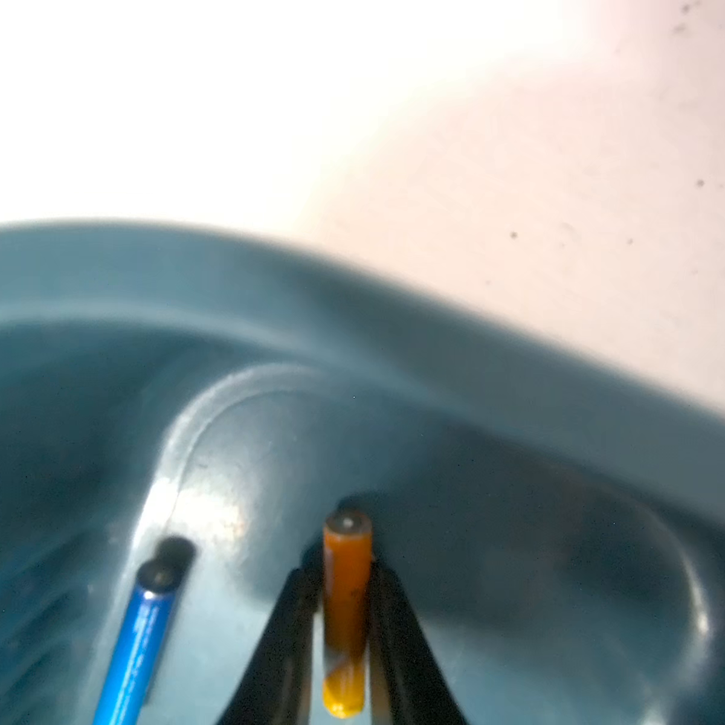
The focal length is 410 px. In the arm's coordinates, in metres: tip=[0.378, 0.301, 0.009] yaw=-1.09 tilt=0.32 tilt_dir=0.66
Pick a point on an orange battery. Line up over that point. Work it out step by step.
Orange battery: pixel (346, 621)
Where the gripper would land: (332, 593)
Error right in the picture ≈ 0.003 m
Error up in the picture ≈ -0.001 m
Picture right, in the arm's axes = (cos(yaw), sin(yaw)) = (cos(-1.09), sin(-1.09)) = (0.462, -0.887)
Picture up, in the arm's axes = (-sin(yaw), cos(yaw)) = (0.887, 0.462)
Move = error right * picture right + error up * picture up = 0.003 * (0.462, -0.887) + (-0.001) * (0.887, 0.462) = (0.000, -0.003) m
New position = tip + move = (0.378, 0.301) + (0.000, -0.003) = (0.378, 0.298) m
Length of the move = sqrt(0.000^2 + (-0.003)^2) = 0.003 m
Lined up already (within 0.02 m)? 0.003 < 0.02, so yes
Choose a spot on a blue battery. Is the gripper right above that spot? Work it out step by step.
Blue battery: pixel (139, 641)
Where the gripper would land: (332, 593)
Error right in the picture ≈ -0.044 m
Error up in the picture ≈ -0.008 m
Picture right, in the arm's axes = (cos(yaw), sin(yaw)) = (cos(-1.09), sin(-1.09)) = (0.462, -0.887)
Picture up, in the arm's axes = (-sin(yaw), cos(yaw)) = (0.887, 0.462)
Move = error right * picture right + error up * picture up = -0.044 * (0.462, -0.887) + (-0.008) * (0.887, 0.462) = (-0.027, 0.035) m
New position = tip + move = (0.378, 0.301) + (-0.027, 0.035) = (0.351, 0.336) m
Length of the move = sqrt((-0.027)^2 + 0.035^2) = 0.044 m
Lined up (within 0.02 m)? 0.044 >= 0.02, so no
